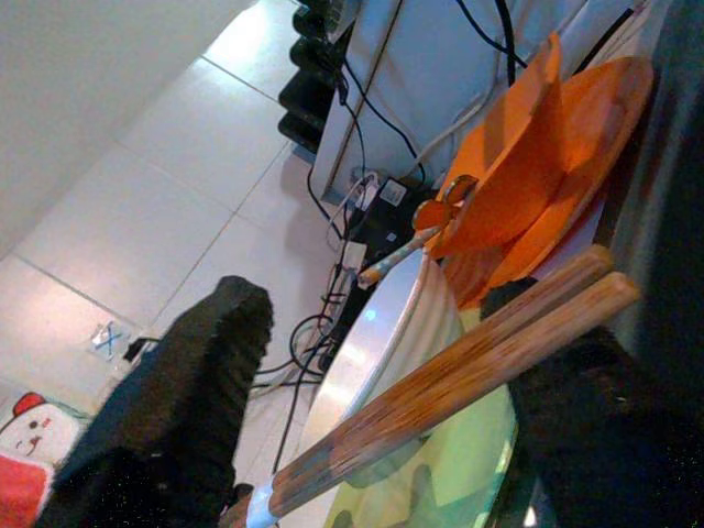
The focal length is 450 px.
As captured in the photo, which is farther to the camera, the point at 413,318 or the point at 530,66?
the point at 530,66

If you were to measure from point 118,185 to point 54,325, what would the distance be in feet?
0.907

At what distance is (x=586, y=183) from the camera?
0.269 m

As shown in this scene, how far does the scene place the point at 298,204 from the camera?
2.940ft

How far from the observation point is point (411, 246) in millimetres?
273

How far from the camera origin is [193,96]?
3.026ft

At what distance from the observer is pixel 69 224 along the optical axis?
2.593 feet

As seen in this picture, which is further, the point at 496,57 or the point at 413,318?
the point at 496,57

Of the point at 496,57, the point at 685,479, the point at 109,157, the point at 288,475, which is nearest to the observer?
the point at 685,479

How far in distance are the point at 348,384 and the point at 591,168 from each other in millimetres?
232

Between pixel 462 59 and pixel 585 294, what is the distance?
0.477 meters

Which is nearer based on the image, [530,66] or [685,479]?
[685,479]

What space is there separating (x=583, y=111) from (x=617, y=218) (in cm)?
11.9

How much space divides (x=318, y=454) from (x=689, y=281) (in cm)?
17.8

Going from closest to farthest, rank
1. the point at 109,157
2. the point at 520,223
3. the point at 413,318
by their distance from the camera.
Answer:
the point at 413,318 < the point at 520,223 < the point at 109,157

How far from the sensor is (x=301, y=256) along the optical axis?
864 mm

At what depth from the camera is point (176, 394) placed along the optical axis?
0.209 feet

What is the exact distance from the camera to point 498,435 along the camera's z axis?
19.4 centimetres

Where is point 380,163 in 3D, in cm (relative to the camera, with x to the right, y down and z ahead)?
(5.3, -16.8, 73.0)

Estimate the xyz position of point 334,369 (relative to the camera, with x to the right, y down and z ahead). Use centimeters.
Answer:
(-1.1, 8.7, 36.4)

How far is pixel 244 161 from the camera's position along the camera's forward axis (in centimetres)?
90.2

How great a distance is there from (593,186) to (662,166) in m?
0.033

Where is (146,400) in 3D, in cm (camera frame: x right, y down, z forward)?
(-2.9, 2.0, 6.3)
